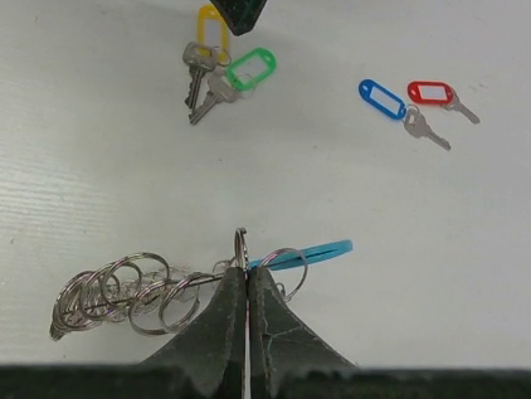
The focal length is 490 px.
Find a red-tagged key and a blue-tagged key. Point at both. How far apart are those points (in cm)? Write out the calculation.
Red-tagged key: pixel (424, 92), depth ~ 44.0 cm
Blue-tagged key: pixel (374, 93), depth ~ 41.5 cm
Difference in the image plane ~ 5.2 cm
Depth difference = 44.0 - 41.5 = 2.5 cm
Straight-line distance = sqrt(difference in the image plane**2 + depth difference**2) = sqrt(5.2**2 + 2.5**2) = 5.8 cm
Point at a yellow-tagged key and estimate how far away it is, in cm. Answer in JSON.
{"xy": [212, 29], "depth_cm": 36.5}
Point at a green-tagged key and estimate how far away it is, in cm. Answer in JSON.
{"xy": [257, 64], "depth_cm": 37.3}
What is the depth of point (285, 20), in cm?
39.6
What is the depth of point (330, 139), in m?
0.387
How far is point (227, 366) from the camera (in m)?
0.076
